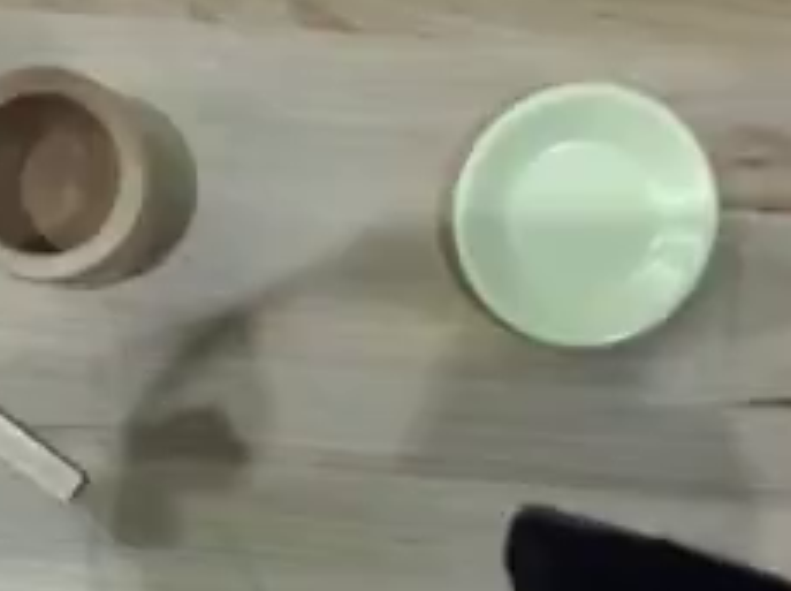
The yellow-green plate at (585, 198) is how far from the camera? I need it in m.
0.392 m.
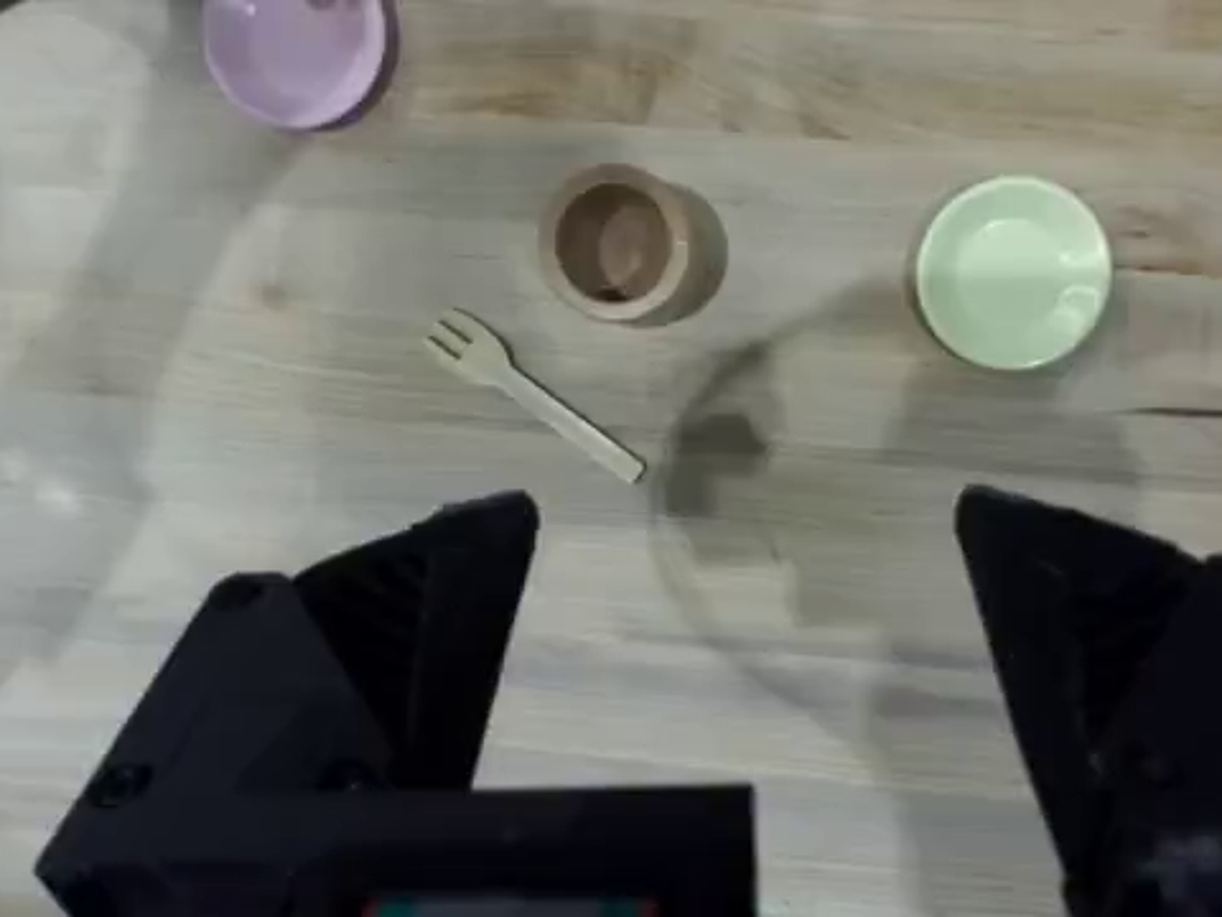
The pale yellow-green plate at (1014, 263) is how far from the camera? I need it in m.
0.393 m.
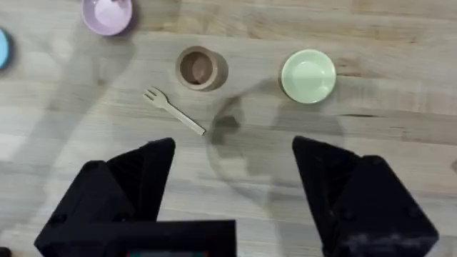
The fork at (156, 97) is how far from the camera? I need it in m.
0.413 m.
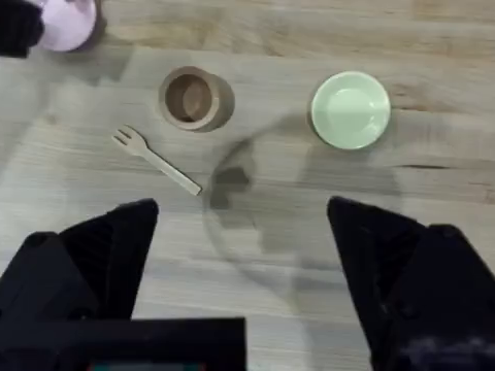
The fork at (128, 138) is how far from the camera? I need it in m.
0.414 m.
